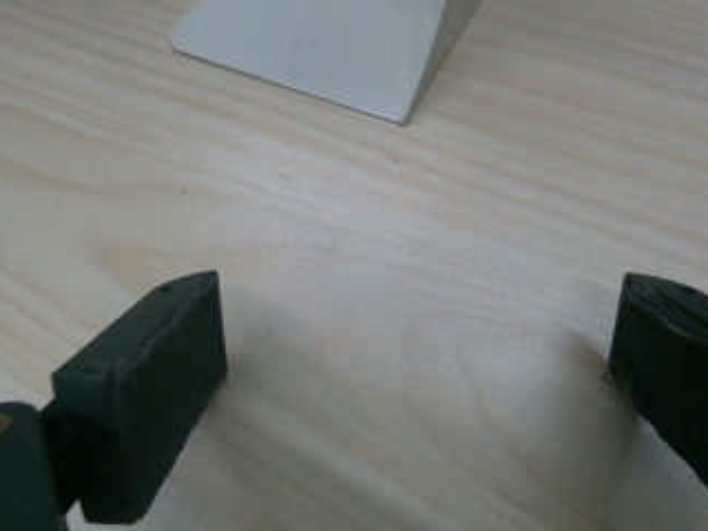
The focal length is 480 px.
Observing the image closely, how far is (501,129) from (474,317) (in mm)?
59

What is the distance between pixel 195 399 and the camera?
0.253 feet

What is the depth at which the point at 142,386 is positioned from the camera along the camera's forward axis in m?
0.061

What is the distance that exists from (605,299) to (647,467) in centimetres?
3.6

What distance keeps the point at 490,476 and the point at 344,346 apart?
0.039 metres

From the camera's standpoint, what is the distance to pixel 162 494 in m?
0.092

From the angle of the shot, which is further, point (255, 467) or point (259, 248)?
point (259, 248)

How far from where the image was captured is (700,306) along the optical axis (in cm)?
7.4

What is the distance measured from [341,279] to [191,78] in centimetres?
8.4

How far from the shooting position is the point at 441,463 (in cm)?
9.3

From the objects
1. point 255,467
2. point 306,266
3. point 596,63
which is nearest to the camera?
point 255,467

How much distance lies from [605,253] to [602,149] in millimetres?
34

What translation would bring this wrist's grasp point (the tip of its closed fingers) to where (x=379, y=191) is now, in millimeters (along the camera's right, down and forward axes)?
(-7, -28, 13)

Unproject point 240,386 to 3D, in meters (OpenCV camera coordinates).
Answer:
(-0.024, 0.025, 0.101)

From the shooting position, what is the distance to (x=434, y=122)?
13.7 cm

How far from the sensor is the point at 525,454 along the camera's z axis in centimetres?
9.3

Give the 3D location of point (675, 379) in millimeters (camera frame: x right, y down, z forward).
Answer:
(50, 18, 72)

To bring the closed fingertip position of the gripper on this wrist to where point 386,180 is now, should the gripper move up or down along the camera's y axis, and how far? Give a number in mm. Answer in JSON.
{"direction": "up", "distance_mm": 31}

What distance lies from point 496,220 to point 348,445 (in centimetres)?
6.5

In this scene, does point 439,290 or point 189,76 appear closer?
point 439,290

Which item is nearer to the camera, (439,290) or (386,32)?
(439,290)

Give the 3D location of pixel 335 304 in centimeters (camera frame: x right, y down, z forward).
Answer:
(-0.4, 0.9, 11.0)

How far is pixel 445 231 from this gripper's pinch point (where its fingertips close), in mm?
21

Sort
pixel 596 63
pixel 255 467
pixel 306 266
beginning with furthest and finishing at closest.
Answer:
pixel 596 63 > pixel 306 266 > pixel 255 467

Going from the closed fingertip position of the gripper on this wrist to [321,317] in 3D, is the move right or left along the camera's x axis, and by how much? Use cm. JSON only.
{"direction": "left", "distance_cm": 2.1}

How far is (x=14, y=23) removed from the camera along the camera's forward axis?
16.4 centimetres

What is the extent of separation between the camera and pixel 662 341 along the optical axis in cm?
7.4
